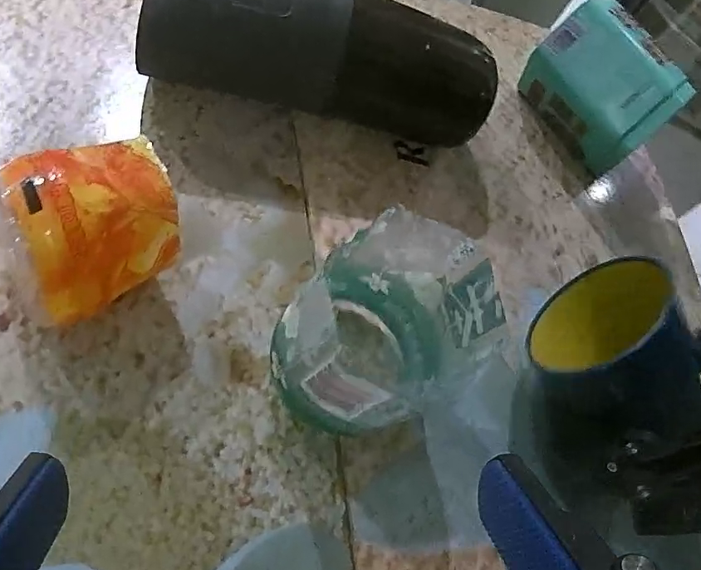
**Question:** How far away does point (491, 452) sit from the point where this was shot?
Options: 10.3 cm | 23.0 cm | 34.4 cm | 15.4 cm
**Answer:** 23.0 cm

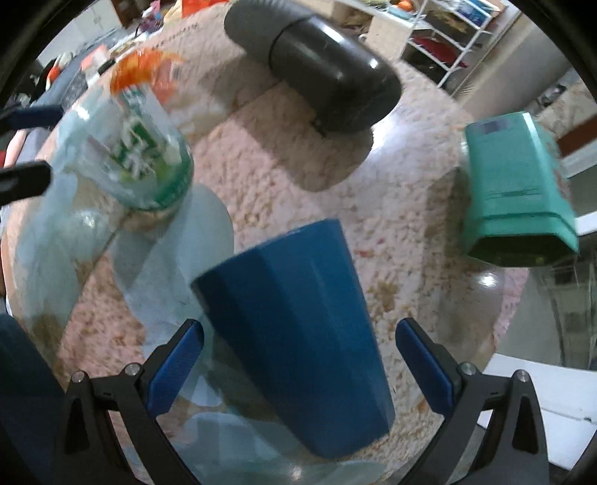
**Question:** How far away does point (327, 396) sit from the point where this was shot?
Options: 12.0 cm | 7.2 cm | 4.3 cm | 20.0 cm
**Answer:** 7.2 cm

